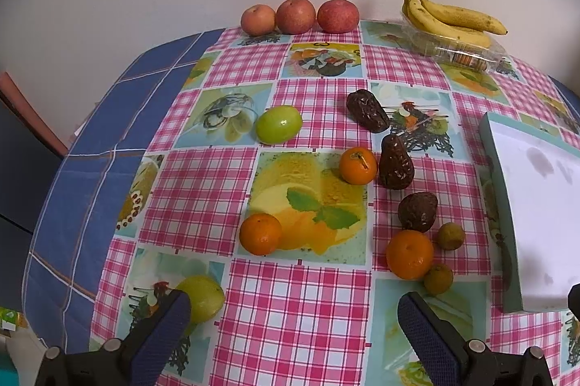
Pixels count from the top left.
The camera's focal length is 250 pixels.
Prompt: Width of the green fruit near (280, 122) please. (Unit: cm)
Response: 4.8cm

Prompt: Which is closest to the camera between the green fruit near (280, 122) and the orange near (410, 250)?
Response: the orange

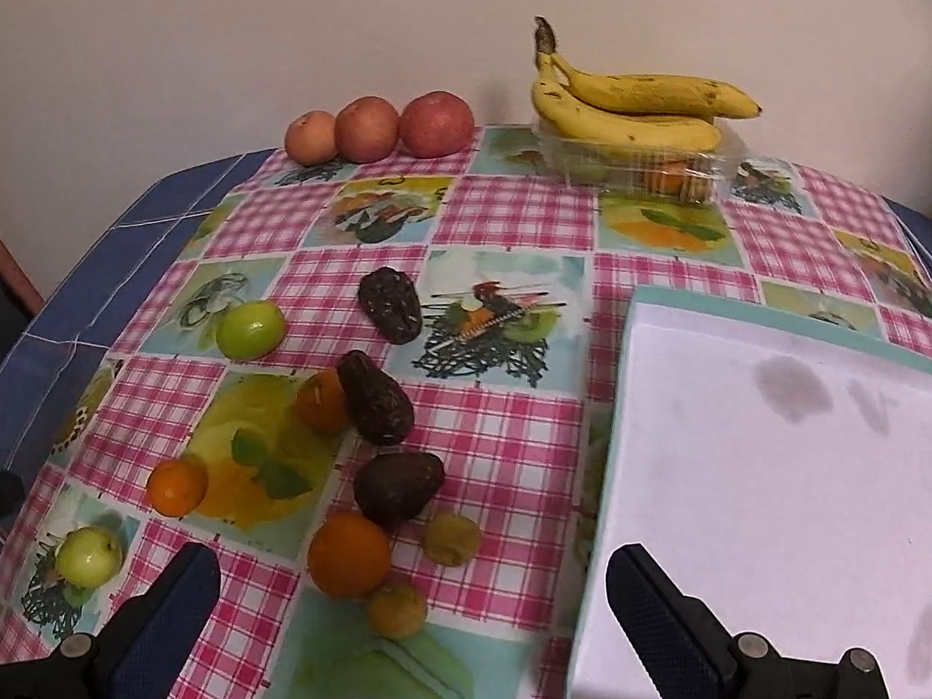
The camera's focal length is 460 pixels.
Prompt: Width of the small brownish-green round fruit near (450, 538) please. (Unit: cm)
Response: 2.5cm

